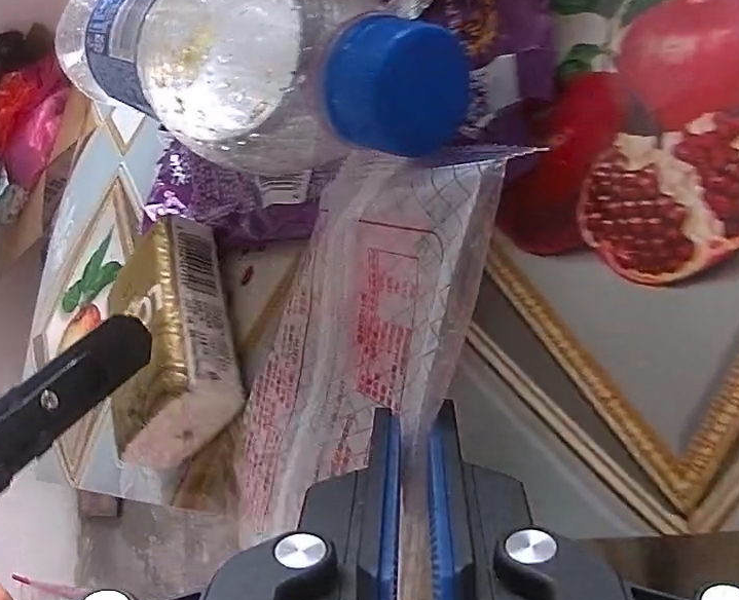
* **distance camera to the surface at (492, 345) (inches):** 5
* **the surface at (59, 567) camera depth (inches):** 53
* **camera depth of the surface at (242, 76) (inches):** 6
* **depth margin the surface at (154, 565) over the surface at (292, 228) (inches):** 37
* **measured depth of the surface at (247, 60) (inches):** 6
